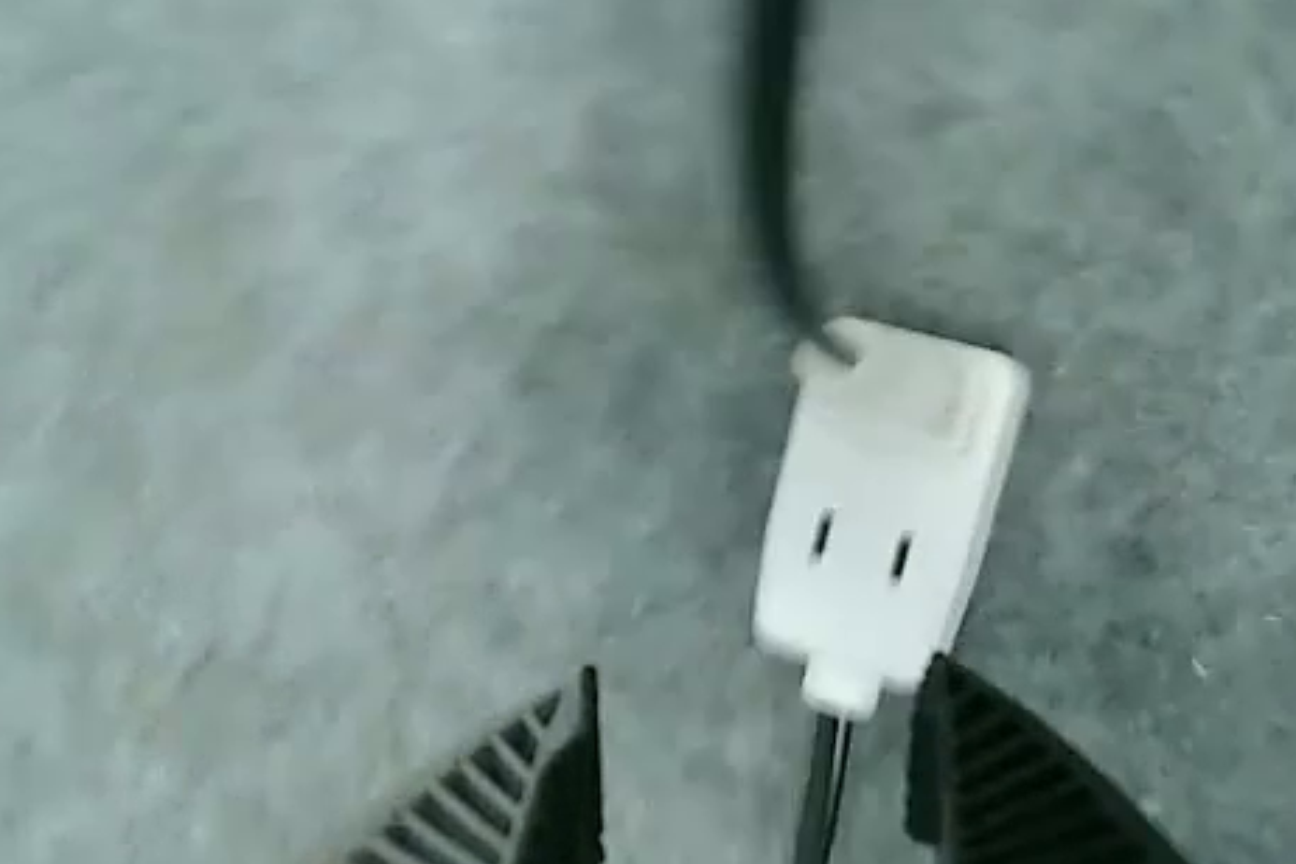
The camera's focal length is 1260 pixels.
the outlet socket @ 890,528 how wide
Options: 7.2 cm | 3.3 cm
3.3 cm
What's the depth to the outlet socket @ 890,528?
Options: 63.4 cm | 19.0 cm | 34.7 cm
19.0 cm
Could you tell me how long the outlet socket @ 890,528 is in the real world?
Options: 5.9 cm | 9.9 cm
5.9 cm
